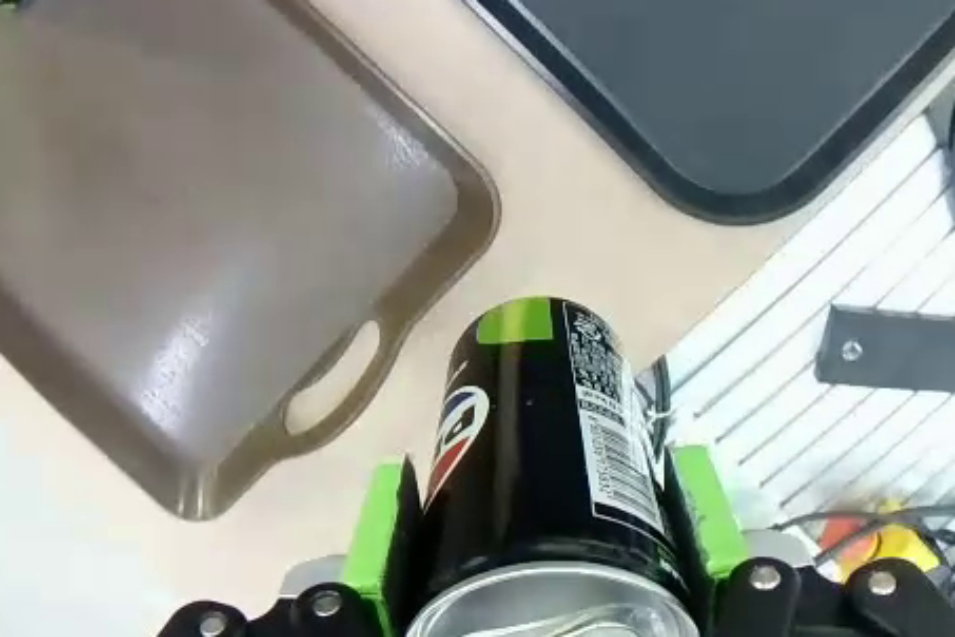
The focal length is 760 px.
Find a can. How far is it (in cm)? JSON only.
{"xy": [551, 631], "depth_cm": 10.4}
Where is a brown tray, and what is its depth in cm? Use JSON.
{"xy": [148, 169], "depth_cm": 36.8}
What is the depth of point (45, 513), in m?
0.460
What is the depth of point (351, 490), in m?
0.436
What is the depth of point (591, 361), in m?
0.156
